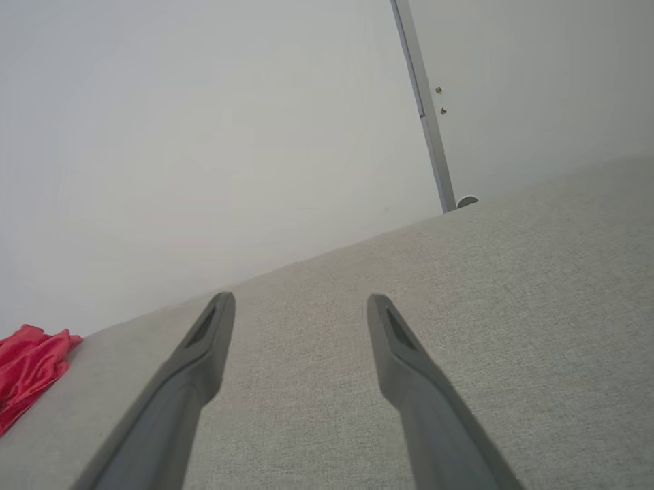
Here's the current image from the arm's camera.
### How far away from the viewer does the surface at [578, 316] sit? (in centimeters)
24.6 cm

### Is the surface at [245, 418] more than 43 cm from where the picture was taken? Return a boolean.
false

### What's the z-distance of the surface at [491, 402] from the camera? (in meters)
0.215 m

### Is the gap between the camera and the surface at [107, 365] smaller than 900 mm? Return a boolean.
true

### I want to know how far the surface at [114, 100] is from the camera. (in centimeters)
56.9 cm

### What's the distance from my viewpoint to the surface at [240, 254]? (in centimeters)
71.1 cm

